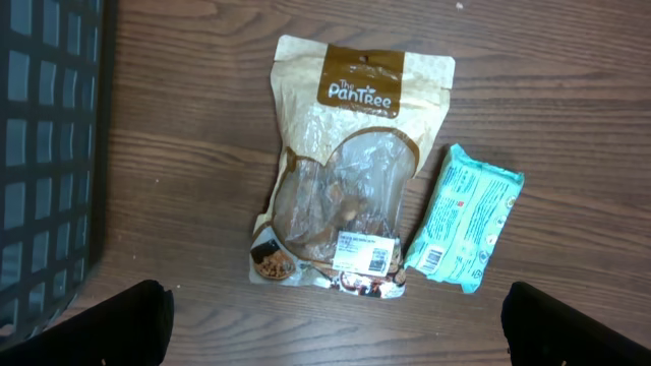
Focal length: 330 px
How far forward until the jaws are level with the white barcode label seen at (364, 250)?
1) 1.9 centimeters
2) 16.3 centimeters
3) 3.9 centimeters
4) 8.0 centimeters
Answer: 2)
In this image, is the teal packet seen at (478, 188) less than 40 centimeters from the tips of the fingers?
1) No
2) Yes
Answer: 2)
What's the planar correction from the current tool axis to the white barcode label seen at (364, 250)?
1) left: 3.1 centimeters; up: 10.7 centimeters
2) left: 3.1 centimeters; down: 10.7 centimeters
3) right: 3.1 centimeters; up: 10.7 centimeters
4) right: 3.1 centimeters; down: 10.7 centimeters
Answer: 4)
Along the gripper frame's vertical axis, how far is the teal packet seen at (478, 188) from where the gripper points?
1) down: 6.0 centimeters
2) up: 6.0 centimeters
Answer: 1)
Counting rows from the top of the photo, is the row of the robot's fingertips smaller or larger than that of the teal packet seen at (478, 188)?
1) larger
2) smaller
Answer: 1)
